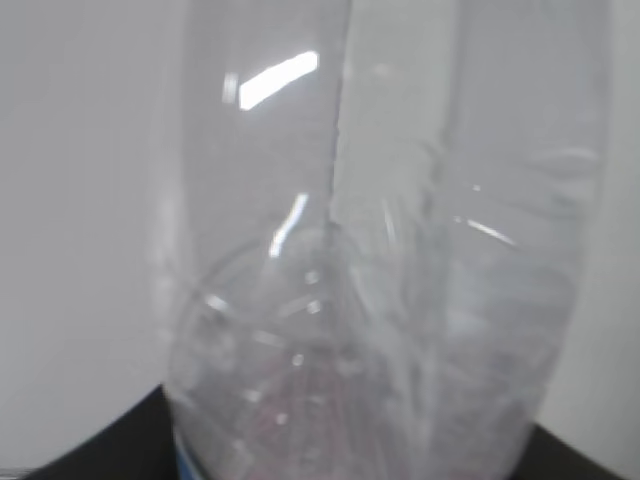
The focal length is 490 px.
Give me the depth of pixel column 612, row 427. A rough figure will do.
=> 0.24 m
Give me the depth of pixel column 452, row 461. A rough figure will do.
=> 0.09 m
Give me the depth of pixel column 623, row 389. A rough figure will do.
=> 0.23 m
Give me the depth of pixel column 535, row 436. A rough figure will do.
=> 0.08 m
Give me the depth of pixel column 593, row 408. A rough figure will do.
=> 0.25 m
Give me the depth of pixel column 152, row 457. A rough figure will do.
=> 0.07 m
